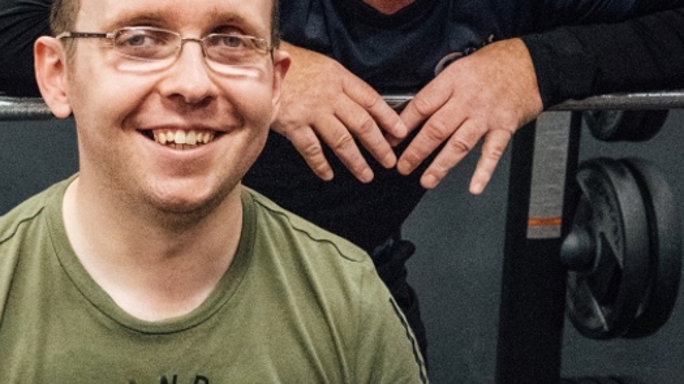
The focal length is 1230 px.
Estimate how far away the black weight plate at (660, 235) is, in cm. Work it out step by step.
Edges: (645, 159), (647, 337)
Physical size ≈ 27.8 cm
Size in the image = sqrt((647 - 645)^2 + (337 - 159)^2) = 178 px
Distance from the camera = focal length * physical size / size in the image = 1230 * 27.8 / 178 = 192.1 cm
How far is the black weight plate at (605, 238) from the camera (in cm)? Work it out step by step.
Edges: (605, 158), (605, 339)
Physical size ≈ 30.3 cm
Size in the image = 339 - 158 = 181 px
Distance from the camera = focal length * physical size / size in the image = 1230 * 30.3 / 181 = 205.9 cm
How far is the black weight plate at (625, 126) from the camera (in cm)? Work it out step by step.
Edges: (583, 120), (667, 119)
Physical size ≈ 13.5 cm
Size in the image = sqrt((667 - 583)^2 + (120 - 119)^2) = 84 px
Distance from the camera = focal length * physical size / size in the image = 1230 * 13.5 / 84 = 197.7 cm
